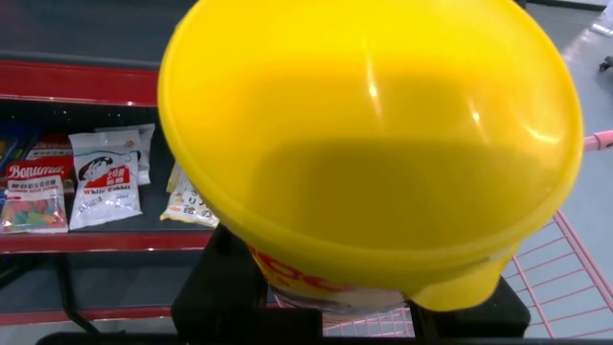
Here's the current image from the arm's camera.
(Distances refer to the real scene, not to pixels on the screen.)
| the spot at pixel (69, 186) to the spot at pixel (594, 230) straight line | 219.2 cm |
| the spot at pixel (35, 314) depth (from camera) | 90.6 cm |
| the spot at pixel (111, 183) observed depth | 67.8 cm |
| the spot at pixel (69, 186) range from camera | 67.4 cm |
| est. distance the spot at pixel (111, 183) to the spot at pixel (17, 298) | 58.6 cm |
